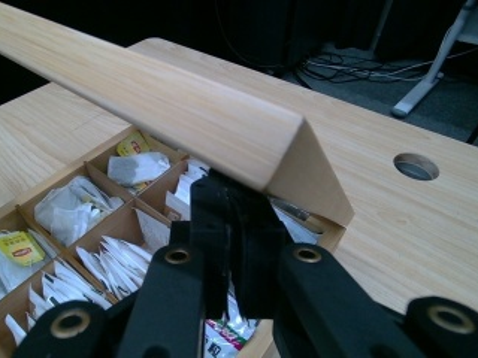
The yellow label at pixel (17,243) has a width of 2.3 centimeters.
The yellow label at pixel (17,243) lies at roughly 25.4 centimeters from the camera.
